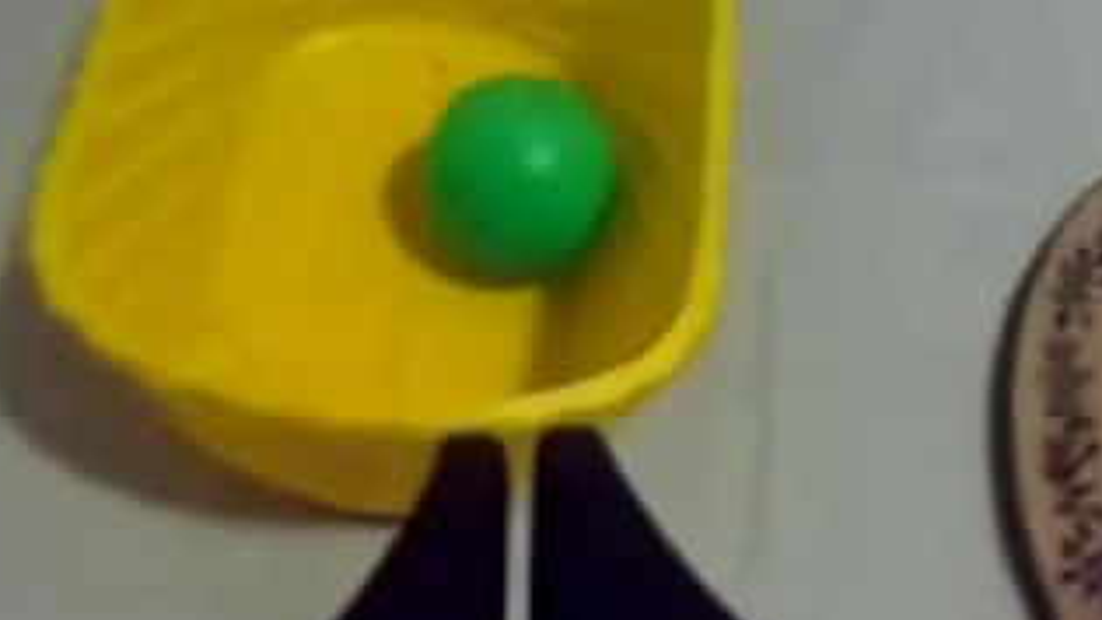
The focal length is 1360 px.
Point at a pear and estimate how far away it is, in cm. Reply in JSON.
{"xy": [519, 173], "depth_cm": 45.1}
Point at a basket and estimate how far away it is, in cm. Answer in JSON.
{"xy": [117, 190], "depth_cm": 40.6}
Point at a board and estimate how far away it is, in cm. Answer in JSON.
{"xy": [1093, 397], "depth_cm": 46.6}
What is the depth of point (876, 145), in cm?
53.8
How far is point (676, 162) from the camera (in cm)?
41.3
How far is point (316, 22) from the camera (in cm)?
53.0
